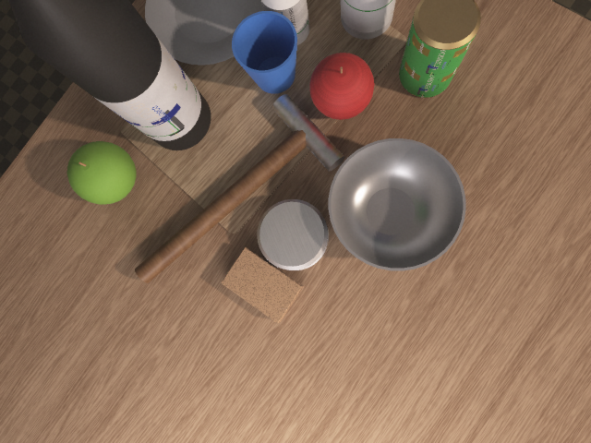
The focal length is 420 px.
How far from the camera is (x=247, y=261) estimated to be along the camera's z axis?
51.1 cm

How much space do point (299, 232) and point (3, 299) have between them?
1.357 ft

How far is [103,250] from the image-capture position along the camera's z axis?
1.836ft

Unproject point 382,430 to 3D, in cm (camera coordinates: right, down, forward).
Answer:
(10.1, 24.3, 49.0)

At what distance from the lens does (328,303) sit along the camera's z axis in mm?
517

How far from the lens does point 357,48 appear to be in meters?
0.555

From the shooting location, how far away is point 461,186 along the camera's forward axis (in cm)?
45.9

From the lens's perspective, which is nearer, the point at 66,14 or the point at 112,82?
the point at 66,14

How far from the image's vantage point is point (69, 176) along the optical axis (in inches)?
19.99

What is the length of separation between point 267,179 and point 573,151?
0.372 meters

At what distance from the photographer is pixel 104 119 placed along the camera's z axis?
0.586 m

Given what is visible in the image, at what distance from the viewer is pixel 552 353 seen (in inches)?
18.93

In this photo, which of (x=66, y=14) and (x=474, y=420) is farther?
(x=474, y=420)

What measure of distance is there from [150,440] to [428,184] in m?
0.462

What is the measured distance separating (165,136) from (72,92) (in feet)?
0.653

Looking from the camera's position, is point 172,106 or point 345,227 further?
point 345,227

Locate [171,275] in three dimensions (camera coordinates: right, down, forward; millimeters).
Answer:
(-160, 70, 544)
